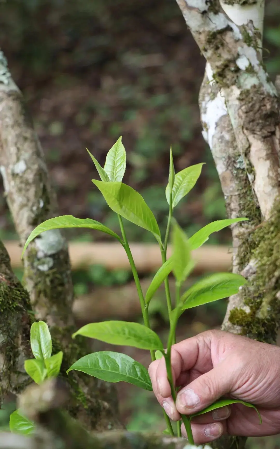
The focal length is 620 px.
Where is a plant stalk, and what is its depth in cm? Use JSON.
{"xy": [142, 302], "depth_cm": 51.7}
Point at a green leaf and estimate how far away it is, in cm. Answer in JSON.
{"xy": [68, 224], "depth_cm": 47.5}
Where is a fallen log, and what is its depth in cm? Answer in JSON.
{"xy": [140, 255], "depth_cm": 148.1}
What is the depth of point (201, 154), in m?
1.80
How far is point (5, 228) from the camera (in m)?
1.73
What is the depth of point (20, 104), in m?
0.74
